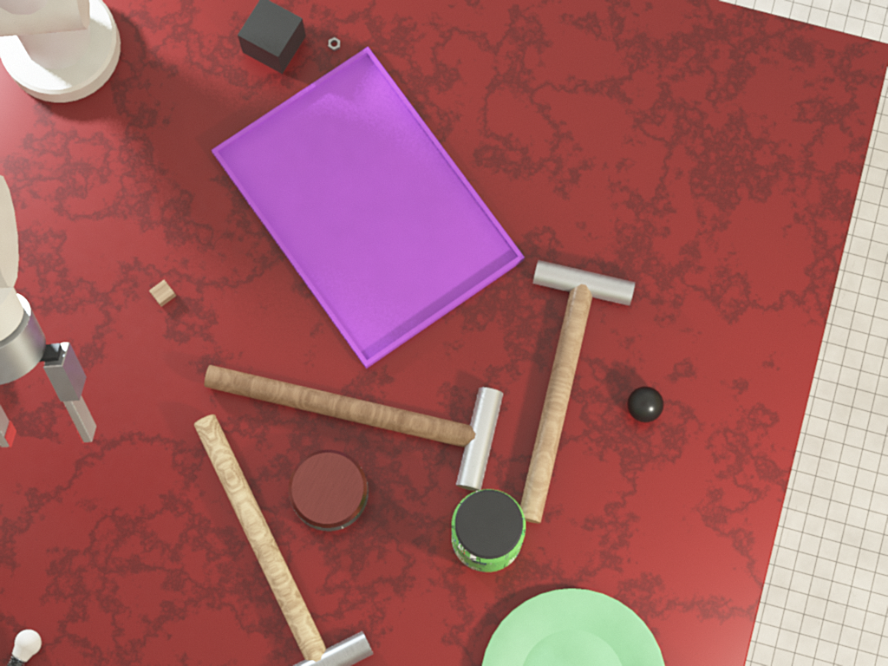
| the can at (328, 490) z-depth | 2.0 m |
| the ball at (645, 404) depth from viewpoint | 2.0 m |
| camera range to the point at (885, 273) | 2.8 m |
| viewer distance to the tray at (368, 206) | 2.1 m |
| depth of the point at (330, 127) | 2.1 m |
| measured depth of the block at (162, 293) | 2.1 m |
| the point at (355, 319) z-depth | 2.1 m |
| the point at (575, 640) distance from viewpoint | 2.0 m |
